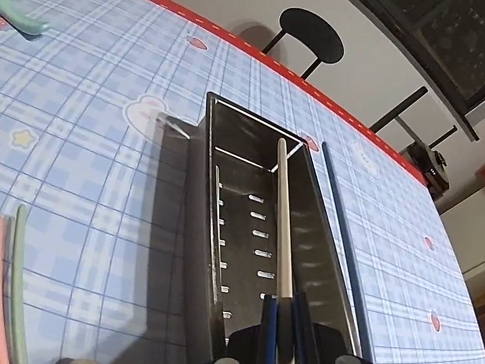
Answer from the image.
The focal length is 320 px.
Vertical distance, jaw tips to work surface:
5.4 cm
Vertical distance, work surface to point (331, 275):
3.6 cm
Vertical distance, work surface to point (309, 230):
2.6 cm
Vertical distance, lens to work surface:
15.1 cm
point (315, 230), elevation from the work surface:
3.1 cm
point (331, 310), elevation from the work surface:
3.0 cm
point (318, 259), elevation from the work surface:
2.9 cm
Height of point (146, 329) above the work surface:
0.0 cm
